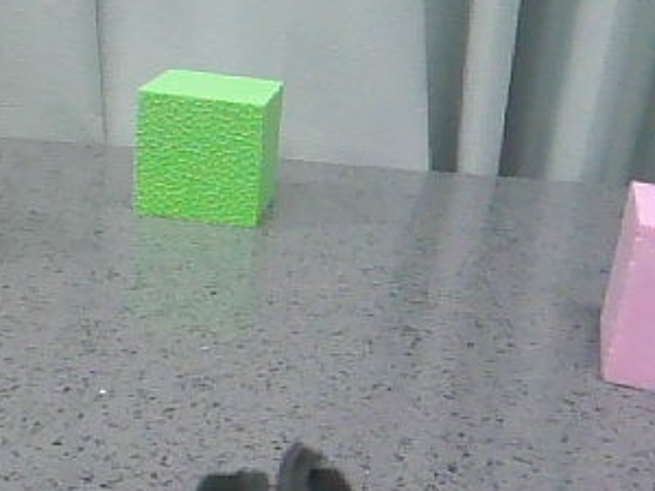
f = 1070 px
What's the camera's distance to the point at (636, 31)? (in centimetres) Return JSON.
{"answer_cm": 66.4}
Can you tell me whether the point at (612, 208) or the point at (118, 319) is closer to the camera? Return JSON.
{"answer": "point at (118, 319)"}
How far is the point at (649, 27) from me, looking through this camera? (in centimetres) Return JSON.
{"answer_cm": 67.2}
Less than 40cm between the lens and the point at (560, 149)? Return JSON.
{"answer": false}
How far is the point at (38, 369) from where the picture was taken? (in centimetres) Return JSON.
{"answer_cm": 34.7}
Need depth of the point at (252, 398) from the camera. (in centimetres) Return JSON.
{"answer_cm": 34.5}
